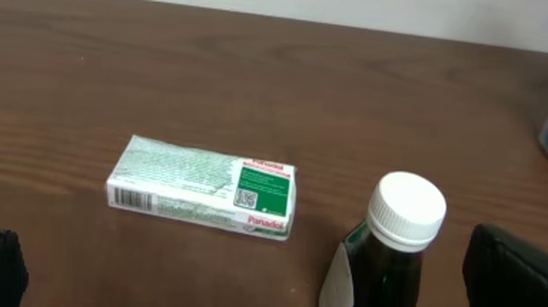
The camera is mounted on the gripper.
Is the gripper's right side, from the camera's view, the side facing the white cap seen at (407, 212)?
Yes.
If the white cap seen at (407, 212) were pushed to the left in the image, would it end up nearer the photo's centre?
Yes.
